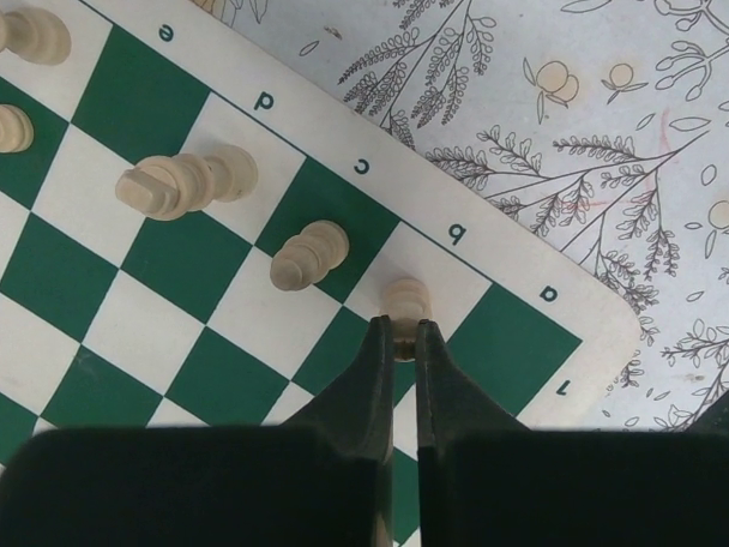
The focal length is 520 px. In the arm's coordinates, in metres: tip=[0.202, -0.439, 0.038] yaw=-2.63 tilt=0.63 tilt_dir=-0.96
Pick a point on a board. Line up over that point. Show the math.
Board: pixel (98, 316)
Spot straight below the gripper: (416, 303)
Offset right in the picture ≈ -0.119 m
Offset up in the picture ≈ -0.011 m
Picture right, in the arm's axes = (cos(yaw), sin(yaw)) = (cos(-2.63), sin(-2.63)) = (-0.872, -0.490)
Picture up, in the arm's axes = (-sin(yaw), cos(yaw)) = (0.490, -0.872)
Move = offset right × picture right + offset up × picture up = -0.119 × (-0.872, -0.490) + (-0.011) × (0.490, -0.872) = (0.098, 0.068) m
New position = tip + move = (0.202, -0.439) + (0.098, 0.068) = (0.300, -0.371) m
Distance to move = √(0.098² + 0.068²) = 0.119 m
Lined up before moving (within 0.02 m)? 0.119 ≥ 0.02, so no
